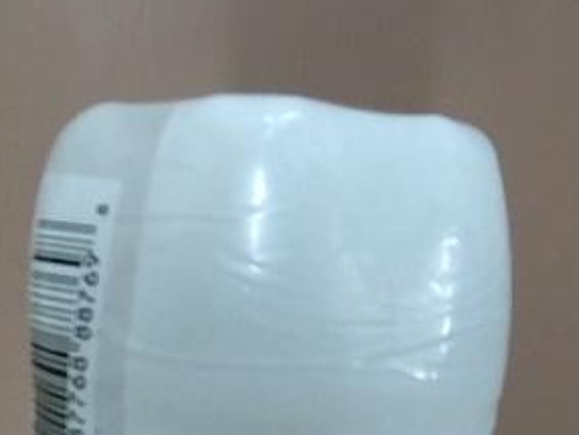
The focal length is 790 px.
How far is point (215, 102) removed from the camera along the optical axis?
5.12 inches

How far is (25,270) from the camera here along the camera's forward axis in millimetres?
329

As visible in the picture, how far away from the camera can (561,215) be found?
1.133ft

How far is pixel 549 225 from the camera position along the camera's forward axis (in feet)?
1.133

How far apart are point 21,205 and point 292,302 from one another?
23.6 cm

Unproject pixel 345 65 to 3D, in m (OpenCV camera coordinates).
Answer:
(0.023, -0.062, 0.331)

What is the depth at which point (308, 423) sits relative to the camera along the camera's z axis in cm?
11.7

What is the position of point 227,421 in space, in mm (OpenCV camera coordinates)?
(-9, 31, 116)

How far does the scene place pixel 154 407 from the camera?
11.6cm

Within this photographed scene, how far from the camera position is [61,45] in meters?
0.322

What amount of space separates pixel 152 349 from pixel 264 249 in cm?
2.2

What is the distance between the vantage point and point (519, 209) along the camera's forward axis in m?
0.343

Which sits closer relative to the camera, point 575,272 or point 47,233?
point 47,233

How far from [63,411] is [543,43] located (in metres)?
0.280

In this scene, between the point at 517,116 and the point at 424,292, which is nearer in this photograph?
the point at 424,292

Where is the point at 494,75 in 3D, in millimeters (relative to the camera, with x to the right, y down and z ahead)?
(87, -59, 336)

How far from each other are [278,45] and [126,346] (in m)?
0.230

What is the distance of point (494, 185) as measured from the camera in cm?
14.1

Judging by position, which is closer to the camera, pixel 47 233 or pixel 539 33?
pixel 47 233

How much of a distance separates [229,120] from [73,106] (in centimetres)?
21.3

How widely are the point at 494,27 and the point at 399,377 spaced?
24.7 centimetres
